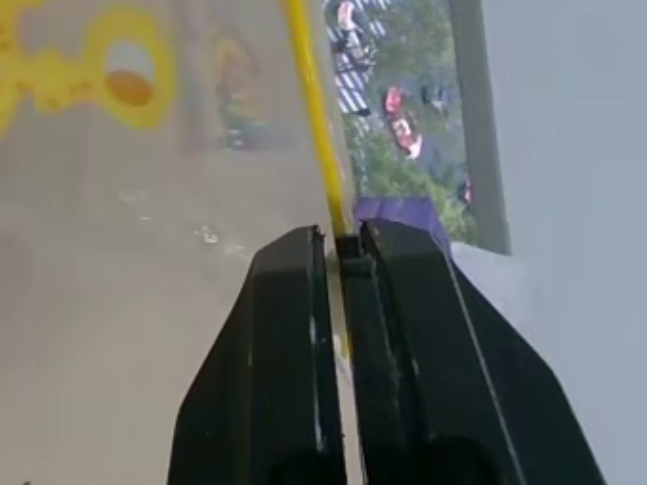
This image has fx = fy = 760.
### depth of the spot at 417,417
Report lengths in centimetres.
6.6 centimeters

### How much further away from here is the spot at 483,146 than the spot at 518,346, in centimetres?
64.8 centimeters

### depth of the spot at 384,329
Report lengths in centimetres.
7.5 centimeters

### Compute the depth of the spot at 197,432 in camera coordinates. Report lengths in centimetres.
6.7 centimeters

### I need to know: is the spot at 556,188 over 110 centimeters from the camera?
nope

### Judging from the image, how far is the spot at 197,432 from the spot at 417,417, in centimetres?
1.9 centimeters

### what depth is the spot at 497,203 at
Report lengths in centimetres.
71.4 centimeters

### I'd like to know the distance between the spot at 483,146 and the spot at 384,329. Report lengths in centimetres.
66.9 centimeters

